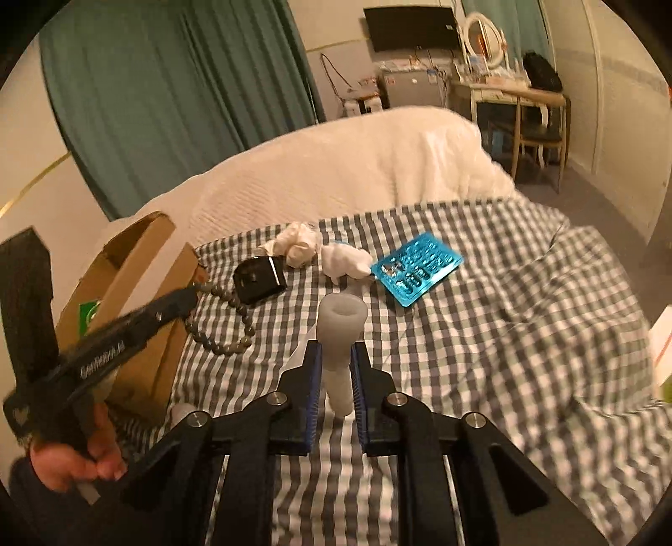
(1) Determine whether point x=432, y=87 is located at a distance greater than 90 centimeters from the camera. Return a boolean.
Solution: True
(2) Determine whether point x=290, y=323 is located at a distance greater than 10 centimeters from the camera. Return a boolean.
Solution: True
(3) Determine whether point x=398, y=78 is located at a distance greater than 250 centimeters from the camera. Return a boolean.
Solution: False
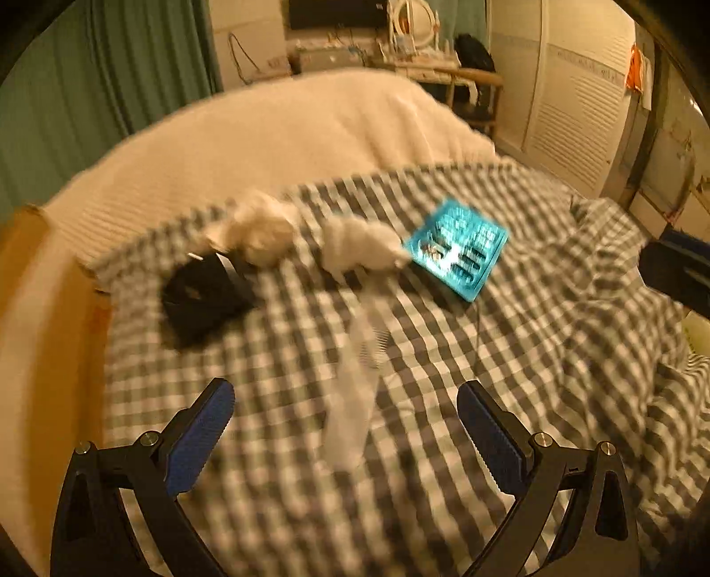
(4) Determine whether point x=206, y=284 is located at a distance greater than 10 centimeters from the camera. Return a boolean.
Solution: True
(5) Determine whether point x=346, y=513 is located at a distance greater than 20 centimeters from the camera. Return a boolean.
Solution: False
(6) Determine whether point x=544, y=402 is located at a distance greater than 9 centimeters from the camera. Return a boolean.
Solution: True
